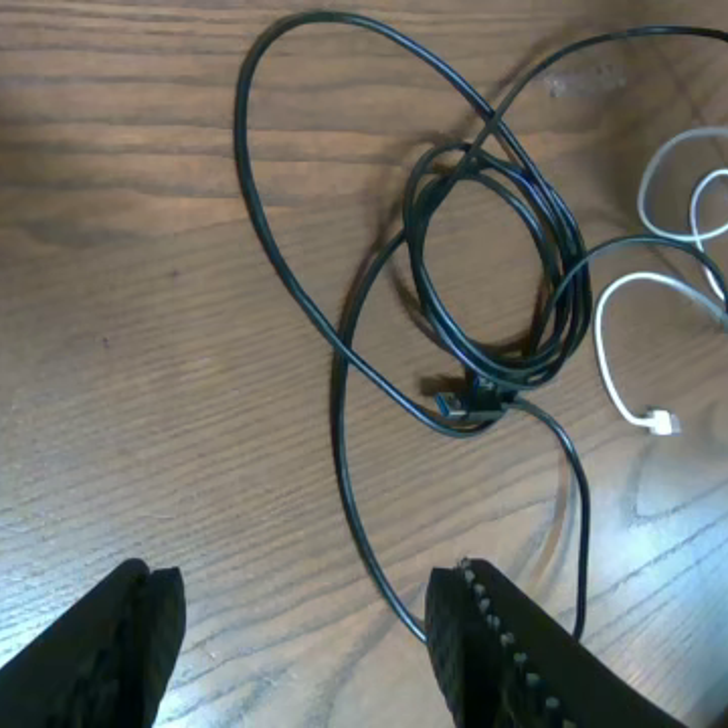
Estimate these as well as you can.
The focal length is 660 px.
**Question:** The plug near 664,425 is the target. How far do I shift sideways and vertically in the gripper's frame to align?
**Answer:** right: 22.6 cm, down: 14.5 cm

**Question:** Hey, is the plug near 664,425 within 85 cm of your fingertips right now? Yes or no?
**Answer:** yes

